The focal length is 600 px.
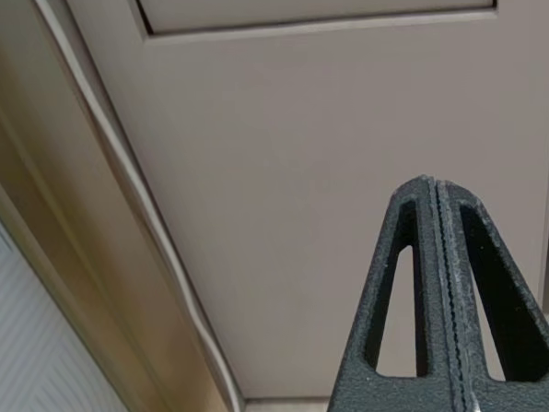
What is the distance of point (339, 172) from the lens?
59.9 centimetres

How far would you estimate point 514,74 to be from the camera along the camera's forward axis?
49.4cm

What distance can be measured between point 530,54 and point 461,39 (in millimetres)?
61

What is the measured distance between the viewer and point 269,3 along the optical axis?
516mm

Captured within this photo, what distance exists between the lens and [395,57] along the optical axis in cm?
50.7

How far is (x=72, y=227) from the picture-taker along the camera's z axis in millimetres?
636

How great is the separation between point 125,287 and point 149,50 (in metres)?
0.28

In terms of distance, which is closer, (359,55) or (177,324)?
(359,55)

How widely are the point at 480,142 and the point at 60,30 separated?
1.192 ft

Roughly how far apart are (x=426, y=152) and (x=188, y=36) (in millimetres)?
237

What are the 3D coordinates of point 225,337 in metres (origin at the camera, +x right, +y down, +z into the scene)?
(-0.061, 0.176, 0.819)

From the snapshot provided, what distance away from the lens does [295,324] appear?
77.5 centimetres

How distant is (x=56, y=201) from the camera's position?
0.61 metres

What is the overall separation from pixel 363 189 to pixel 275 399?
442mm

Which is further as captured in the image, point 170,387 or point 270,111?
point 170,387

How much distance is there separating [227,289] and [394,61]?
365 millimetres

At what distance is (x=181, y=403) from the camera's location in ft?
2.80

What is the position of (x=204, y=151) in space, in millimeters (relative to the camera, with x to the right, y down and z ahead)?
(-64, -53, 612)

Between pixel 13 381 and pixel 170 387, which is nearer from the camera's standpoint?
pixel 13 381

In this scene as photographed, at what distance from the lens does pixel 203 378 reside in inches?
32.62

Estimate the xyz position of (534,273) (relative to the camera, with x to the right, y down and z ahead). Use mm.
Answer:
(295, 76, 639)
